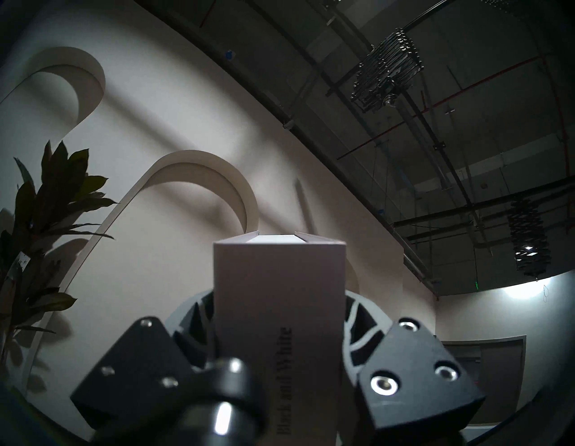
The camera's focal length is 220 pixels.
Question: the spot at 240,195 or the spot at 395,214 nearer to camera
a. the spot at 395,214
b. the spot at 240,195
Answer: b

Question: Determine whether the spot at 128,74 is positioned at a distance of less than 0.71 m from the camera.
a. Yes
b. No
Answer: b

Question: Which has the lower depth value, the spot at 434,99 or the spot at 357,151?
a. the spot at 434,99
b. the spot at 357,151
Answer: a

